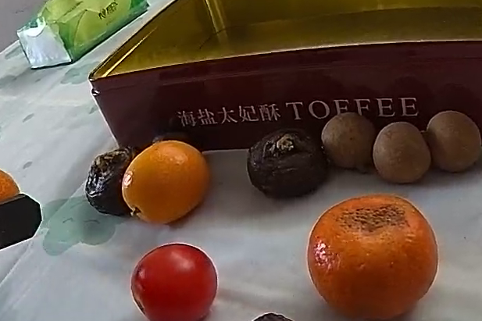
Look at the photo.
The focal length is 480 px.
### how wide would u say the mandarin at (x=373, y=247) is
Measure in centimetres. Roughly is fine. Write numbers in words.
four centimetres

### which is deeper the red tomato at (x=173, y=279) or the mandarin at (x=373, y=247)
the red tomato

